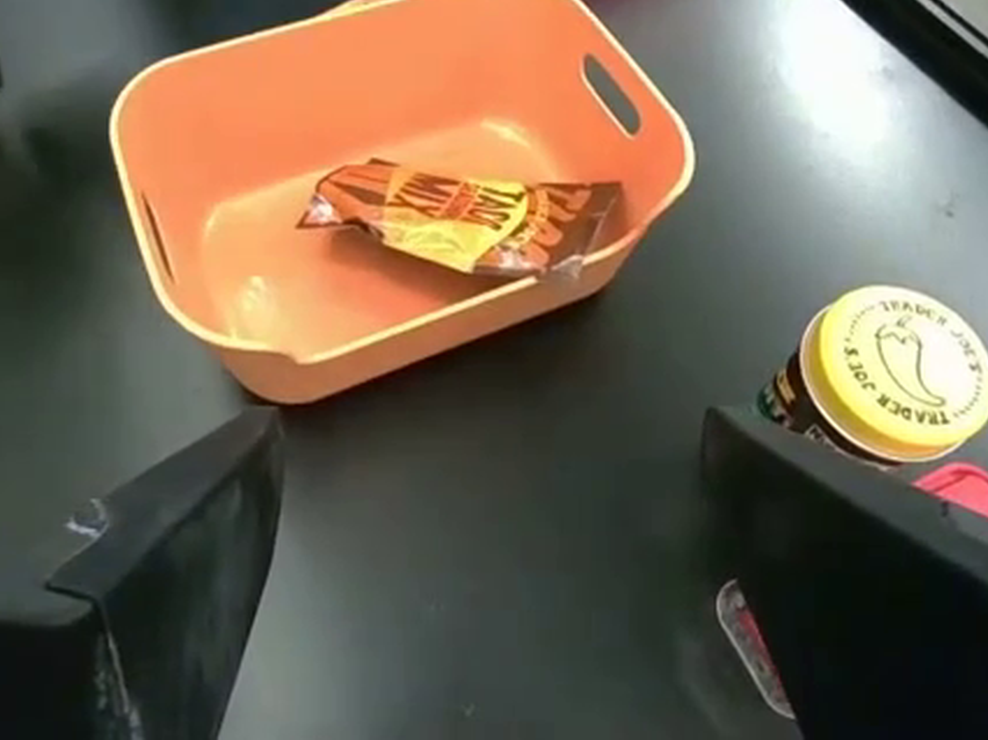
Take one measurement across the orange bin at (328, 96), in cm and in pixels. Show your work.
True size ~ 15.0 cm
Edges: (353, 11), (463, 339)
Size in the image = sqrt((463 - 353)**2 + (339 - 11)**2) = 346 px
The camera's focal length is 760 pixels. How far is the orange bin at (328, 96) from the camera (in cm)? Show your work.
Depth = focal length * true size / size in the image = 760 * 15.0 / 346 = 32.9 cm
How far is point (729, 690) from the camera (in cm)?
25.9
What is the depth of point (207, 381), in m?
0.317
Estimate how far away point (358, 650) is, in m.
0.263
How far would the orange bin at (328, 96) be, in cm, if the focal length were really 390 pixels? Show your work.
Depth = focal length * true size / size in the image = 390 * 15.0 / 346 = 16.9 cm
